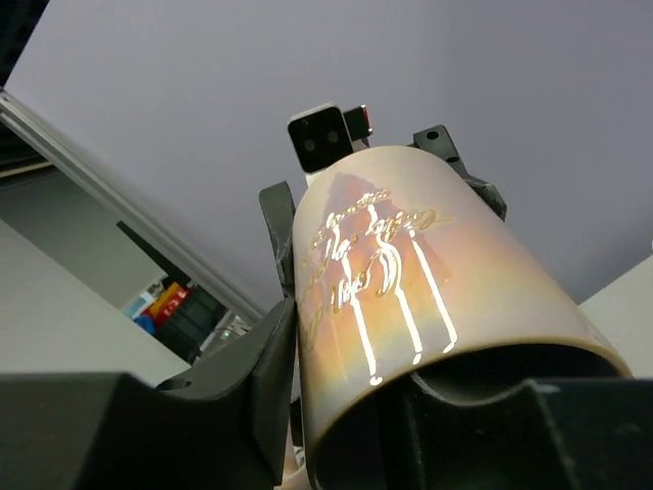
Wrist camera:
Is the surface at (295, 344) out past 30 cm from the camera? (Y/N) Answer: N
